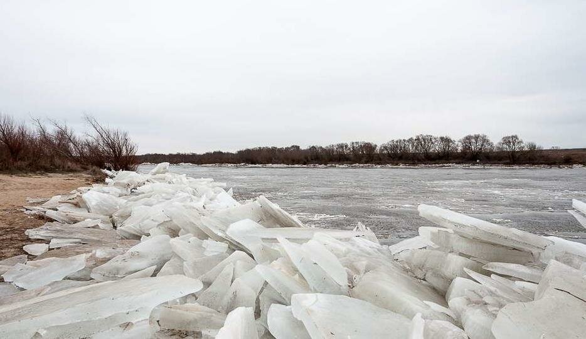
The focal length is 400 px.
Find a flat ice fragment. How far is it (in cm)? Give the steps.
Location: (484, 230)
Edge pixels: (417, 208), (546, 246)
Size in pixels = √((546 − 417)² + (246 − 208)²) = 134 px
True size ≈ 95.0 cm
Depth = focal length × true size ÷ size in pixels = 400 × 95.0 ÷ 134 = 283.6 cm
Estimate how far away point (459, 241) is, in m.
2.875
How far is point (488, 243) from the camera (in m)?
2.796
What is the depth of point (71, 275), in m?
3.205
